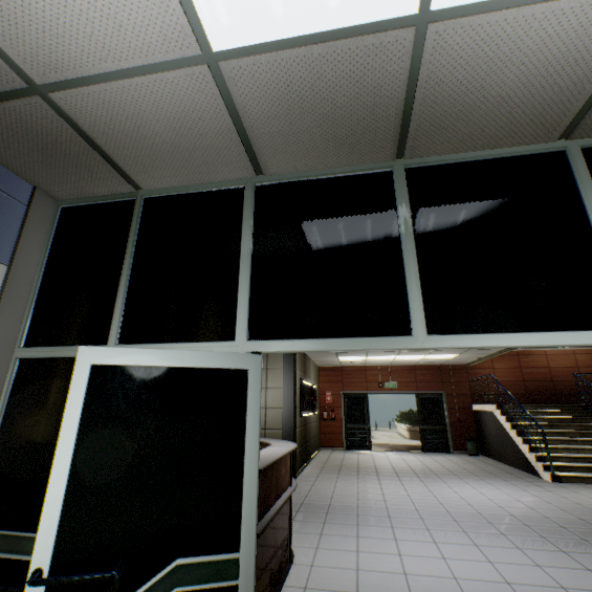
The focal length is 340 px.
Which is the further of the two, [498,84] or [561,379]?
[561,379]

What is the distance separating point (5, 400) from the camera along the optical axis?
7.52 ft

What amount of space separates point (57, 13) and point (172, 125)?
0.69 metres

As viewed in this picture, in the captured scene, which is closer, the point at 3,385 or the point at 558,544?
the point at 3,385

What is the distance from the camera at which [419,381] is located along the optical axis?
1403 cm

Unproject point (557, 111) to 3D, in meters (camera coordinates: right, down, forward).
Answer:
(1.52, -1.08, 1.93)

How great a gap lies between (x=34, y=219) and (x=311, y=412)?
1039cm

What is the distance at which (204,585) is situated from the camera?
66.9 inches

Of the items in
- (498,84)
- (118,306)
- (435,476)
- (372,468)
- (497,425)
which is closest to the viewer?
(498,84)

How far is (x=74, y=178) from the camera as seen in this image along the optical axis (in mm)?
2491

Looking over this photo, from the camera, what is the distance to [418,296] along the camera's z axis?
2014 millimetres

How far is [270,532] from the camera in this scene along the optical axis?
317cm

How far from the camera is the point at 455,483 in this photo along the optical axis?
802 cm

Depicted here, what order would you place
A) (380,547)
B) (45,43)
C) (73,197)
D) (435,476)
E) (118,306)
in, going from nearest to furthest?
(45,43) → (118,306) → (73,197) → (380,547) → (435,476)

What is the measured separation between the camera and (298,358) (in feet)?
31.9

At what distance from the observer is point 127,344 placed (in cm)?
228

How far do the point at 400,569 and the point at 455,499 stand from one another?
11.7 ft

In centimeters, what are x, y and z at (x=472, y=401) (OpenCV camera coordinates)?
(692, 413, 1349)

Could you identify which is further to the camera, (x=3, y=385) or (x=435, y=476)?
(x=435, y=476)

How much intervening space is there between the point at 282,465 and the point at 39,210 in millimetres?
3361

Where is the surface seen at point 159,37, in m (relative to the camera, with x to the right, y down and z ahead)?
(-0.64, -1.21, 1.51)

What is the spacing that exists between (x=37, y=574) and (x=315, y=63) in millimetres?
2701

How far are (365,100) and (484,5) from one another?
63cm
